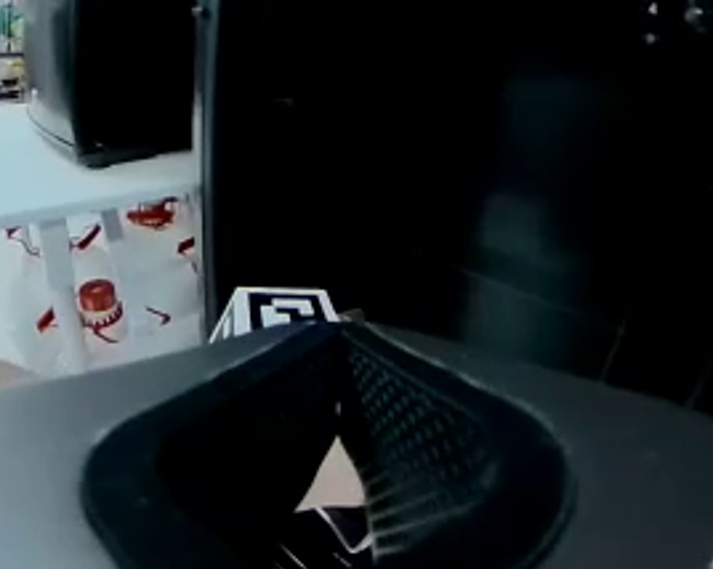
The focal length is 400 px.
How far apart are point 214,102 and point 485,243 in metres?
0.354

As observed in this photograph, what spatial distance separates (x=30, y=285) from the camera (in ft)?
2.301

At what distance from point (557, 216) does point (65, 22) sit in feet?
2.013

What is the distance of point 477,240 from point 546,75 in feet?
0.693

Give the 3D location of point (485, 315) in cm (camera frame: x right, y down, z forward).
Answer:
(16.3, 4.4, 52.5)

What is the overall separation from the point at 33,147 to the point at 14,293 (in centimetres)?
36.9

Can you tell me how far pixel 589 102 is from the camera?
13.28 inches

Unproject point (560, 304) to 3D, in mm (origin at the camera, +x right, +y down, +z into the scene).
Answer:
(229, 33, 451)

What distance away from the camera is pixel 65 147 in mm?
435

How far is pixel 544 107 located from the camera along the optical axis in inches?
14.53

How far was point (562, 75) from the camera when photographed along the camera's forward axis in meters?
0.340

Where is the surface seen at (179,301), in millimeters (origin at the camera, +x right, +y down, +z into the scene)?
(-308, 43, 699)

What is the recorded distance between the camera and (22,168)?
41.2 cm

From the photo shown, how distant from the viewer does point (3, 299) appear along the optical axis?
0.683m

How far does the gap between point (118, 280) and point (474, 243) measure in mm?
563

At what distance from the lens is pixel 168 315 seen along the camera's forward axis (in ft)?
2.202

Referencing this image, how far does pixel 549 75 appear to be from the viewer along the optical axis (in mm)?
350
